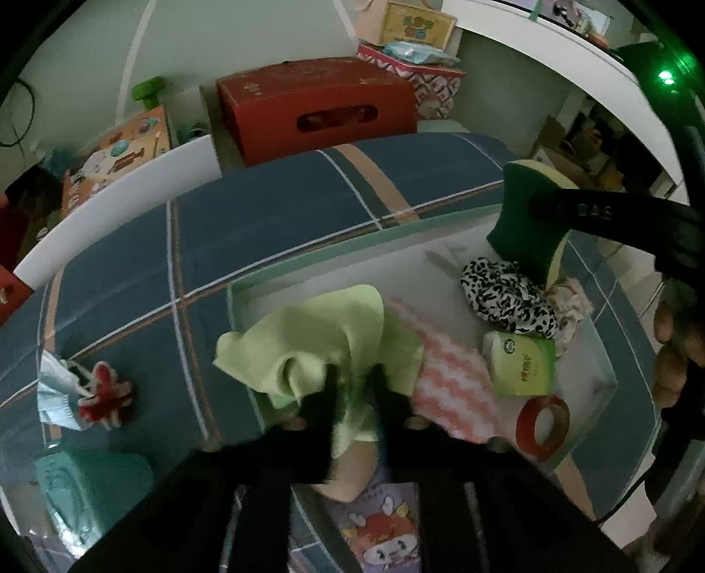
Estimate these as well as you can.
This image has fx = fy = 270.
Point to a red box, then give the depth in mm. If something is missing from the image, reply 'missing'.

x=317, y=105, 343 millimetres

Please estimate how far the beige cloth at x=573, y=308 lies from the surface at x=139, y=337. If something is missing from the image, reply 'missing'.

About 397 millimetres.

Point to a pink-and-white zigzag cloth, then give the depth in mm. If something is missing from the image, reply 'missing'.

x=449, y=388, 154 millimetres

